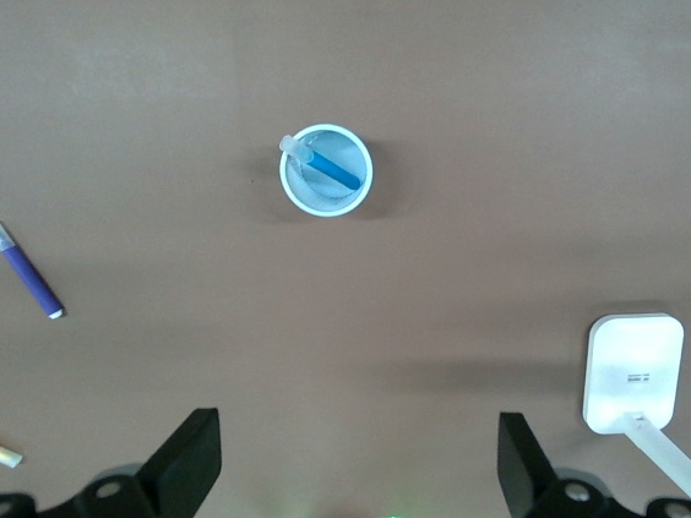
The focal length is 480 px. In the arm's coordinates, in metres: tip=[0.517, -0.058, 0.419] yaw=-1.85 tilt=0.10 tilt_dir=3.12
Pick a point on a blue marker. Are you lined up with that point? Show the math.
Blue marker: at (327, 168)
Going straight down, the gripper lands at: (373, 227)
Gap right in the picture ≈ -0.046 m
Gap up in the picture ≈ 0.075 m
Picture right, in the arm's axes = (cos(yaw), sin(yaw)) = (cos(-1.85), sin(-1.85)) = (-0.276, -0.961)
Picture up, in the arm's axes = (-sin(yaw), cos(yaw)) = (0.961, -0.276)
Move = gap right × picture right + gap up × picture up = -0.046 × (-0.276, -0.961) + 0.075 × (0.961, -0.276) = (0.085, 0.024) m
New position = tip + move = (0.517, -0.058) + (0.085, 0.024) = (0.602, -0.034) m
Length of the move = √(0.085² + 0.024²) = 0.088 m
Lined up (within 0.02 m)? 0.088 ≥ 0.02, so no
